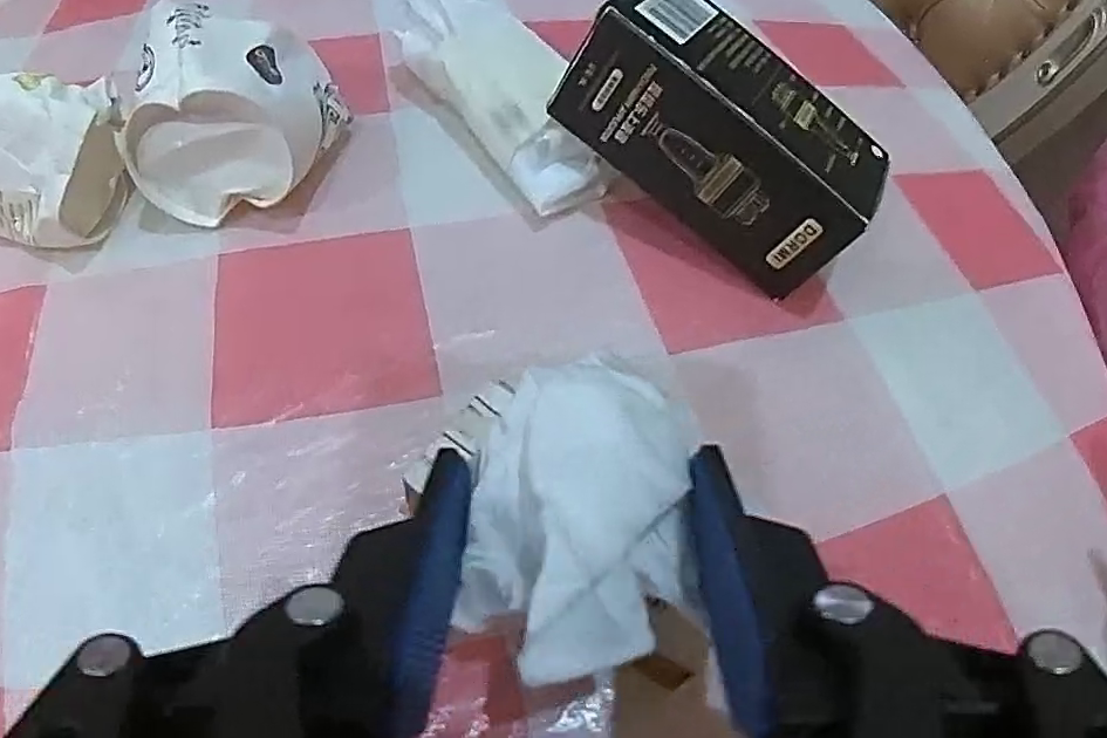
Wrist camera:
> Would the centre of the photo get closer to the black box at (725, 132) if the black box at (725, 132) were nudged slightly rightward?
no
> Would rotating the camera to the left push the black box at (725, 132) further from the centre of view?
yes
